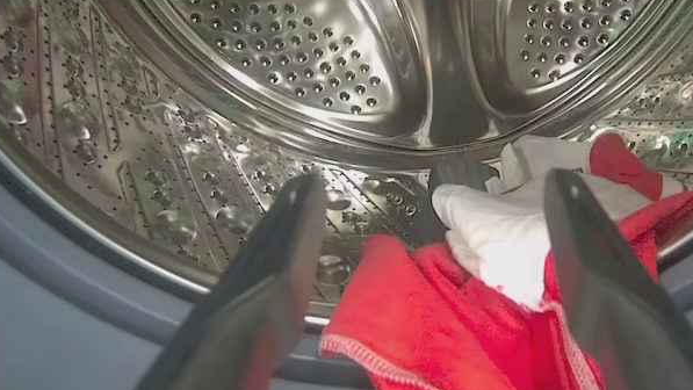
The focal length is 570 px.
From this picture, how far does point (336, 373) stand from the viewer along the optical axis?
217 millimetres

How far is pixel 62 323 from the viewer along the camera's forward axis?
0.23 meters

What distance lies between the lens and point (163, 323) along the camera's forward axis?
0.801 feet

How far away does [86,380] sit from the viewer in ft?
0.71

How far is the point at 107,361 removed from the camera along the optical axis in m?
0.22

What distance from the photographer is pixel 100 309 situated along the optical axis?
0.788 feet
